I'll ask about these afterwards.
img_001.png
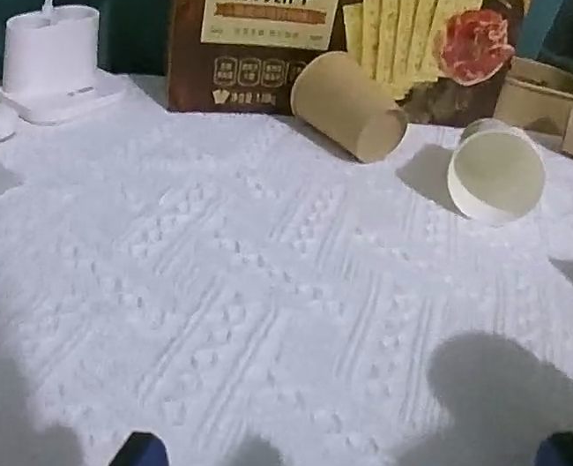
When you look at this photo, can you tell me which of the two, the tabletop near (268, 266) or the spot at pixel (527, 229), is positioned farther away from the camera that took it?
the spot at pixel (527, 229)
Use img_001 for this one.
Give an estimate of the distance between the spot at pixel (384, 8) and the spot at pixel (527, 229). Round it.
22cm
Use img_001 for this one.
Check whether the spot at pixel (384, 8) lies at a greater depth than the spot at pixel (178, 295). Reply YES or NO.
YES
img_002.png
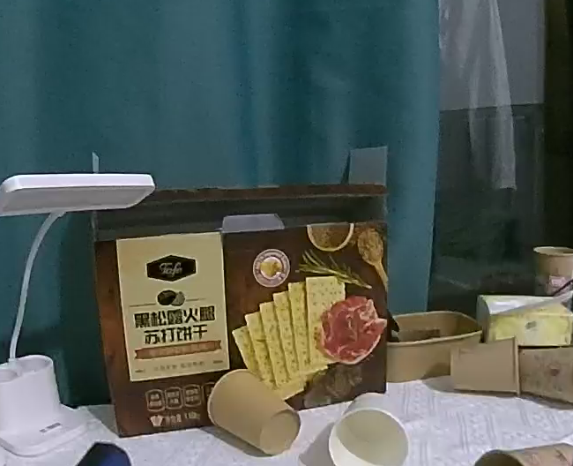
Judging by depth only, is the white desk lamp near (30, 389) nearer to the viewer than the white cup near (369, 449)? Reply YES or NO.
NO
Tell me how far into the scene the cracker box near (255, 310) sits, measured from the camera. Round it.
57cm
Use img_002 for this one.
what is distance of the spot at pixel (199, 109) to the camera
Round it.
65cm
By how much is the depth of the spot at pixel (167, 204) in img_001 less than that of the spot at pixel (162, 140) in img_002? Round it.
30cm
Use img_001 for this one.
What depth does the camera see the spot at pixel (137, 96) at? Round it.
47cm
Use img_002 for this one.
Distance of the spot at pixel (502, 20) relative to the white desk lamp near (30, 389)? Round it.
156cm
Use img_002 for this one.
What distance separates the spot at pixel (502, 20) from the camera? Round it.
147cm
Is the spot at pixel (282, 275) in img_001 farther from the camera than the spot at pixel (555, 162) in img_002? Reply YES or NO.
NO
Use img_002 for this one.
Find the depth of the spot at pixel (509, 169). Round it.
150cm
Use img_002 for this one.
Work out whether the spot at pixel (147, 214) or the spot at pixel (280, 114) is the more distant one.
the spot at pixel (280, 114)
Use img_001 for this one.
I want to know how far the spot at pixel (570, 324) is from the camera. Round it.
30cm
